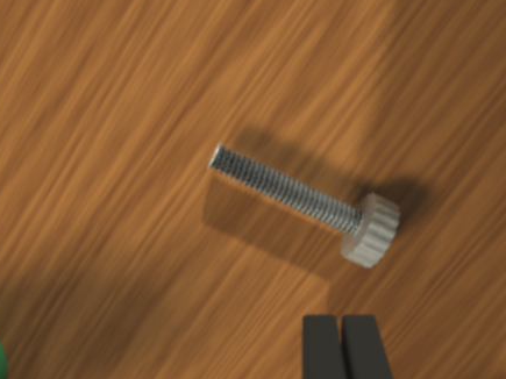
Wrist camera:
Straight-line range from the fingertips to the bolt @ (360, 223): 12 cm.
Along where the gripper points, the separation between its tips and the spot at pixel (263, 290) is 14 cm.
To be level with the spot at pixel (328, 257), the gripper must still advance 14 cm.
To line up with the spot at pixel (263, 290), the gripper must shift left.
